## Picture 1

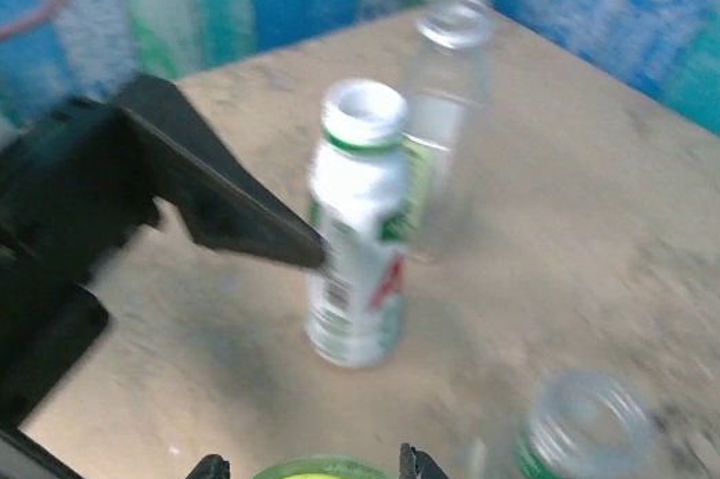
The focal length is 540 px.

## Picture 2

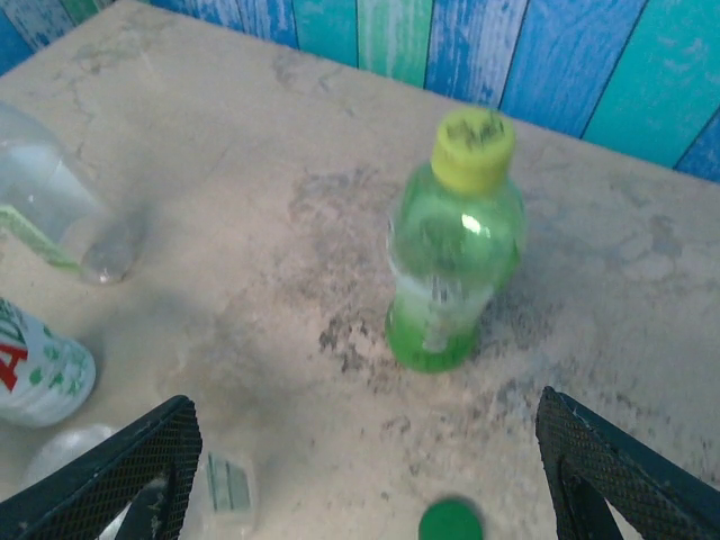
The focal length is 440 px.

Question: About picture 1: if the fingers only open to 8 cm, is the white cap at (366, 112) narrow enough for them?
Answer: Yep

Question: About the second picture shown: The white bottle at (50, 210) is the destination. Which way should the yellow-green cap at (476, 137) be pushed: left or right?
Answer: Left

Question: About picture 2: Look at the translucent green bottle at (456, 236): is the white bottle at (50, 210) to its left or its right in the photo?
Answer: Left

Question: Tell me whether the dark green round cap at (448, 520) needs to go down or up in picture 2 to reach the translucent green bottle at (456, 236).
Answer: Up

